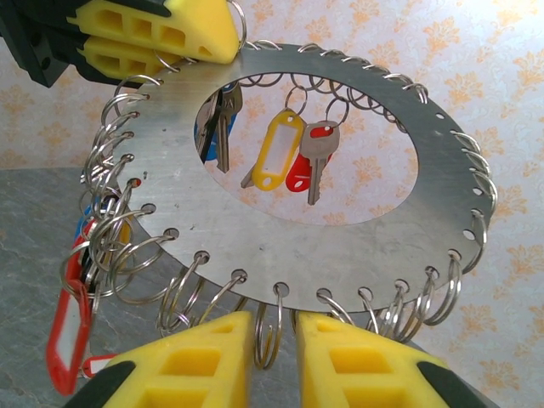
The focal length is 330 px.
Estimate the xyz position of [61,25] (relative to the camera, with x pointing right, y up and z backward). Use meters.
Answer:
(-0.082, 0.067, -0.126)

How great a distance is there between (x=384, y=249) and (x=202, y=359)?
5.9 cm

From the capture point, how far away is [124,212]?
0.322 feet

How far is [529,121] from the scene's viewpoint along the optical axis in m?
0.482

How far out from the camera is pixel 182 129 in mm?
119

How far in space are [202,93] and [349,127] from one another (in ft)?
1.728

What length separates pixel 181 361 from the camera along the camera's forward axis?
0.070m

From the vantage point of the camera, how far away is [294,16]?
25.92 inches

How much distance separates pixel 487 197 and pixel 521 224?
1.602ft

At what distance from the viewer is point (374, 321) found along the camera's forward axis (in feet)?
0.288

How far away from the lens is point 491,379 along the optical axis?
0.543m

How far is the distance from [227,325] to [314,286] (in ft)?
0.082

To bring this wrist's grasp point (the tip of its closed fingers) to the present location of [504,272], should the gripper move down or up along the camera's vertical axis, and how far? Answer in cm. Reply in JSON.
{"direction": "down", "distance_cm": 7.7}

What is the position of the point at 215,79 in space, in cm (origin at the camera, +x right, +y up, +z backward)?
(-2.6, 5.2, -14.3)

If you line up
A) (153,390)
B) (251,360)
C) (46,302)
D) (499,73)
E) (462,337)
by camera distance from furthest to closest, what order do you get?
(462,337)
(499,73)
(46,302)
(251,360)
(153,390)

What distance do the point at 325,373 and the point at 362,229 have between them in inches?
2.01

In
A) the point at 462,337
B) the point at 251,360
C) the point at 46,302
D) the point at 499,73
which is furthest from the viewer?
the point at 462,337

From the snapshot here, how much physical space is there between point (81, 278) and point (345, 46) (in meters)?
0.621

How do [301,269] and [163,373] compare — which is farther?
[301,269]

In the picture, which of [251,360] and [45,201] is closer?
[251,360]

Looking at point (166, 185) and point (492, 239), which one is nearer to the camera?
point (166, 185)

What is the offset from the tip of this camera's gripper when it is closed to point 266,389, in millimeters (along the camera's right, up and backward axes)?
(-11, -185, -293)

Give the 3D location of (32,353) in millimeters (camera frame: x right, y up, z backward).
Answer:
(-236, -148, -320)

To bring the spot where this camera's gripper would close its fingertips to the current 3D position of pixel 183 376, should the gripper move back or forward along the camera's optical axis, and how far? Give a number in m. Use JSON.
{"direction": "back", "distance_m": 0.034}

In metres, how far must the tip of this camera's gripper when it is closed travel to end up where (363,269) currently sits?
0.029

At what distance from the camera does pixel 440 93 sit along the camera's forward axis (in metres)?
0.539

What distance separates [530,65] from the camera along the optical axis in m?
0.475
